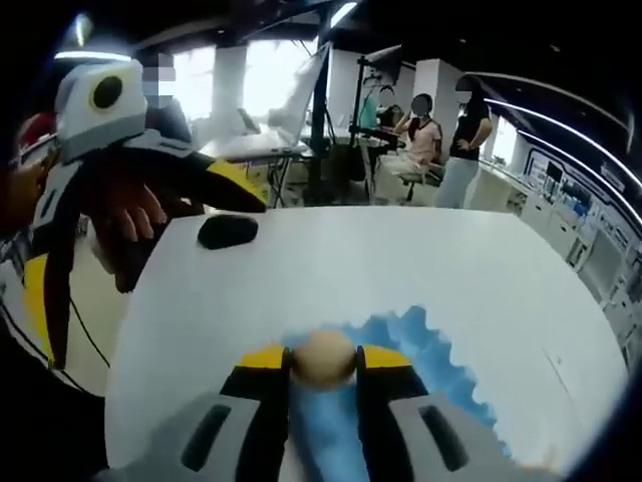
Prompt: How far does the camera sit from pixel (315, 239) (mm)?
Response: 341 mm

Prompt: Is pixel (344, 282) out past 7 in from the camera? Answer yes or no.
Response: yes

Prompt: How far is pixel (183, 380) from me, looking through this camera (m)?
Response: 0.136 m

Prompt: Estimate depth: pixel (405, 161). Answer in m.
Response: 1.766 m

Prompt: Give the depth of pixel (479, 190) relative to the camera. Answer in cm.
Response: 224.3 cm

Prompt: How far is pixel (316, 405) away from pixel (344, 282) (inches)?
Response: 6.5 in

